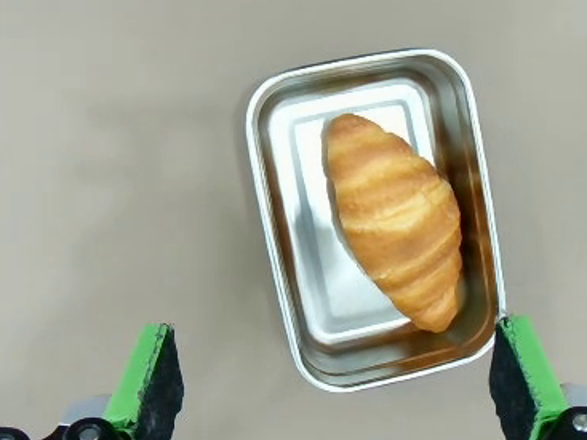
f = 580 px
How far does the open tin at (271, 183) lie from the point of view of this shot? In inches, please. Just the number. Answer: 14.0
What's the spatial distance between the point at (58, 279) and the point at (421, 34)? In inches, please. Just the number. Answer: 11.3
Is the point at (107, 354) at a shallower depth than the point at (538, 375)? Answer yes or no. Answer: No
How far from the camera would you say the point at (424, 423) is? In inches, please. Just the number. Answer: 15.5
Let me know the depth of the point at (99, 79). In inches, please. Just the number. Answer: 13.7
